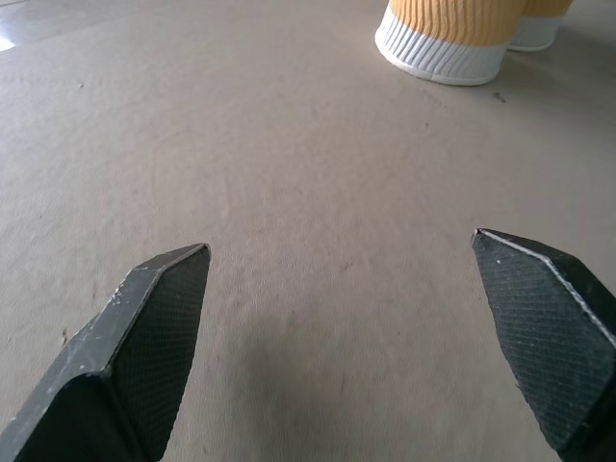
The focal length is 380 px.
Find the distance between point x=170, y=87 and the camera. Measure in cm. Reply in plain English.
The range from the camera to point x=170, y=87 is 18.1 centimetres.
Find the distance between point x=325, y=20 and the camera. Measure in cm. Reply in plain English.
The range from the camera to point x=325, y=20 is 24.2 centimetres.
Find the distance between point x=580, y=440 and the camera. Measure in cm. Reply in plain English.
The range from the camera to point x=580, y=440 is 6.2 centimetres.
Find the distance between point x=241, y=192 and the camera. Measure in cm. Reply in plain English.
The range from the camera to point x=241, y=192 is 14.3 centimetres.
